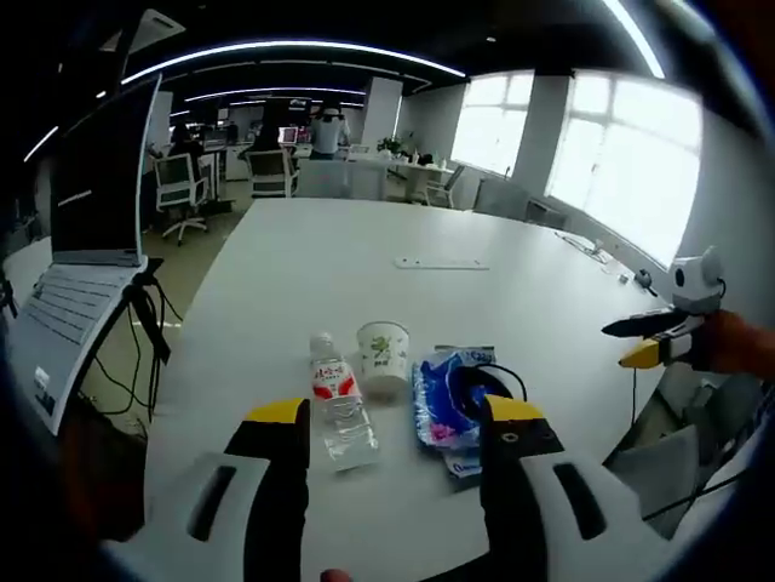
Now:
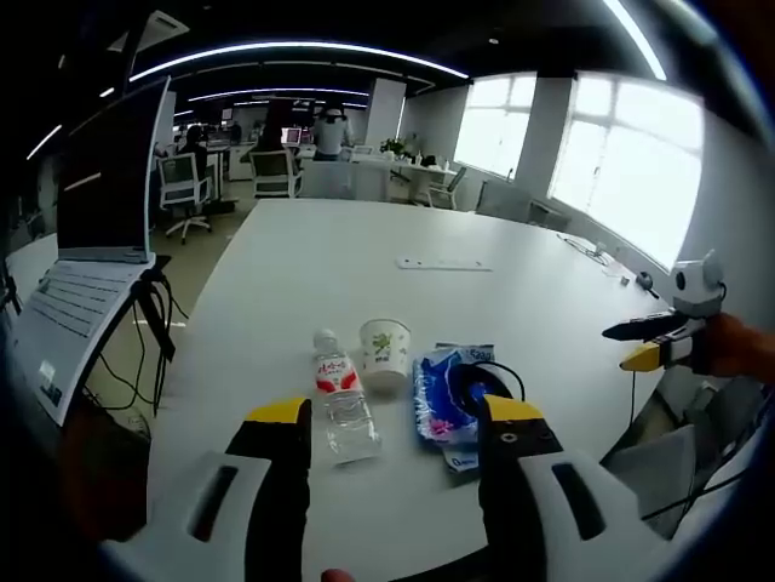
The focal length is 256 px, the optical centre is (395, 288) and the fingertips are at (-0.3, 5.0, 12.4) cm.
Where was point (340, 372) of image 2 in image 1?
[337, 377]
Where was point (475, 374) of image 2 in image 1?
[476, 376]
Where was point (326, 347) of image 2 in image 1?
[322, 351]
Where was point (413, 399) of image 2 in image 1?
[413, 404]
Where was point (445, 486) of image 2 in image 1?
[446, 492]
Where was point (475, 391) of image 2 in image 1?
[476, 393]
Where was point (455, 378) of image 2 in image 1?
[456, 382]
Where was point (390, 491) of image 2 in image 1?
[390, 498]
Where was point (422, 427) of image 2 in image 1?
[422, 432]
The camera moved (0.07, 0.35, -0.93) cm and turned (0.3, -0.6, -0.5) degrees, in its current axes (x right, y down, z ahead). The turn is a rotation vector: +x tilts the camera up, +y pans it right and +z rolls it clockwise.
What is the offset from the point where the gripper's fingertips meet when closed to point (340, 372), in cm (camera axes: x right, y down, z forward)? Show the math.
Same point in image 1: (337, 377)
Lens distortion: small
Corrected for the turn = (337, 377) rotated by (-0.3, 0.6, 0.5) degrees = (339, 378)
Parallax in y = 378 - 372 = 6 px, too small to triangulate
Depth by eye: about 27.0 cm
Right of the camera: about -6.1 cm
Down from the camera: about 9.3 cm
From the fingertips = (right, down, depth) - fingertips = (-6.1, 9.3, 27.0) - (-0.3, 5.0, 12.4) = (-5.8, 4.3, 14.6) cm
If I closed now, would that point be between the fingertips? no
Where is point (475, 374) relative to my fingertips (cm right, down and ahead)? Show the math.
Same point in image 1: (476, 376)
Lens distortion: small
Corrected for the turn = (476, 376) rotated by (-0.3, 0.6, 0.5) degrees = (478, 379)
Parallax in y = 379 - 374 = 5 px, too small to triangulate
Depth by eye: about 33.9 cm
Right of the camera: about 11.5 cm
Down from the camera: about 12.2 cm
From the fingertips = (right, down, depth) - fingertips = (11.5, 12.2, 33.9) - (-0.3, 5.0, 12.4) = (11.8, 7.2, 21.5) cm
If I closed now, would that point be between the fingertips? no
